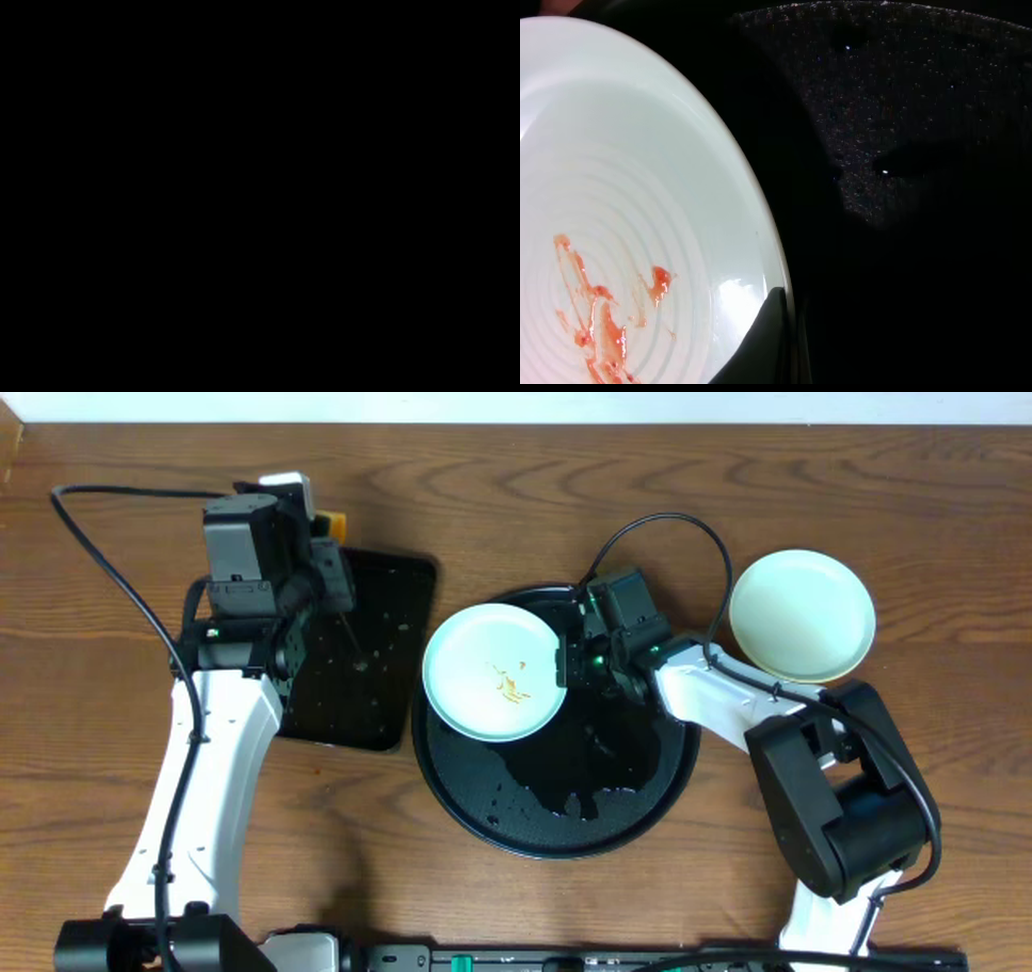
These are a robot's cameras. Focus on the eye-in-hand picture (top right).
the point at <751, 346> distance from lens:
63 mm.
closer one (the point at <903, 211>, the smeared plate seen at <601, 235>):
The point at <903, 211>.
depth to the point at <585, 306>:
124 mm.
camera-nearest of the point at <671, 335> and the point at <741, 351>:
The point at <741, 351>.
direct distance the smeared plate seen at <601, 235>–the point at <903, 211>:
97 mm.
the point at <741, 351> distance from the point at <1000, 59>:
84 mm.
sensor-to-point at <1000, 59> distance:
77 mm.
